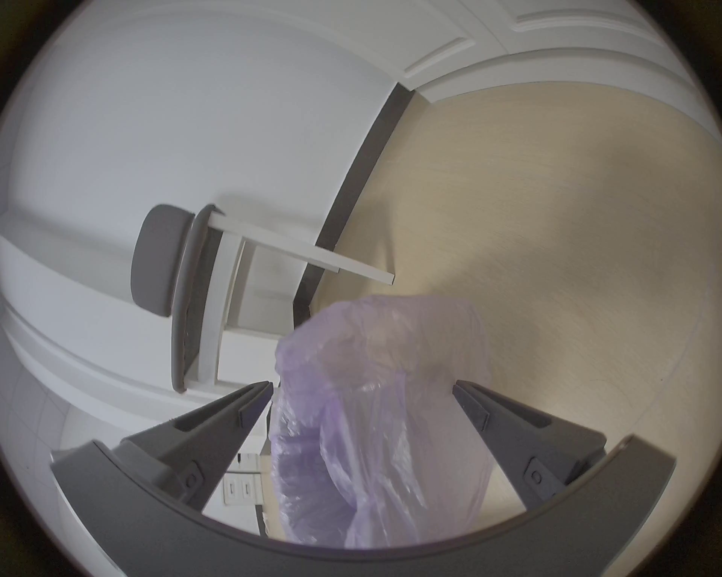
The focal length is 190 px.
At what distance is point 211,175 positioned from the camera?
58.4cm

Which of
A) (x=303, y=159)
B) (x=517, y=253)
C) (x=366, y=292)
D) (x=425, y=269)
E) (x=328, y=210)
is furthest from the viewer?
(x=328, y=210)

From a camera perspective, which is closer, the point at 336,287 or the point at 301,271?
the point at 336,287

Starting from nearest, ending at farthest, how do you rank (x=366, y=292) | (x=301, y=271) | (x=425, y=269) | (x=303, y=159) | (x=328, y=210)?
1. (x=425, y=269)
2. (x=366, y=292)
3. (x=303, y=159)
4. (x=328, y=210)
5. (x=301, y=271)

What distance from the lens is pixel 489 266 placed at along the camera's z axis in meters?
0.276

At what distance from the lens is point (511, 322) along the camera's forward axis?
22.8cm

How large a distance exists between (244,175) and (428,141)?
0.679 meters

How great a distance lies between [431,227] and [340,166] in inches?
21.77

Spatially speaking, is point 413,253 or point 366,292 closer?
point 413,253

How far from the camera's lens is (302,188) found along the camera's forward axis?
736mm

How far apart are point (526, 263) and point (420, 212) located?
284 millimetres

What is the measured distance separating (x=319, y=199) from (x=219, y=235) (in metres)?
0.565

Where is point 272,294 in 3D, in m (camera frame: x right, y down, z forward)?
(-0.453, 0.028, 0.943)

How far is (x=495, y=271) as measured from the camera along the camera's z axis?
26.6 centimetres

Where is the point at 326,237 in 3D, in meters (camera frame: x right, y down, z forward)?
(-0.157, -0.239, 0.875)

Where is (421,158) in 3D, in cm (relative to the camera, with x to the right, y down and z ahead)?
(17.8, -38.3, 49.3)

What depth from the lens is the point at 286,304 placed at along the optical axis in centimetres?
97.1

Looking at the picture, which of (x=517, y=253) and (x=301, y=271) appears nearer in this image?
(x=517, y=253)

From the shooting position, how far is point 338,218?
84.5 cm

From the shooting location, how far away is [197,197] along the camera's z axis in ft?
1.979

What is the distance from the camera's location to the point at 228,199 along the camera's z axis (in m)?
0.657

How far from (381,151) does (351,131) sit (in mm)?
159

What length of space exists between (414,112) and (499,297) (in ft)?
2.558
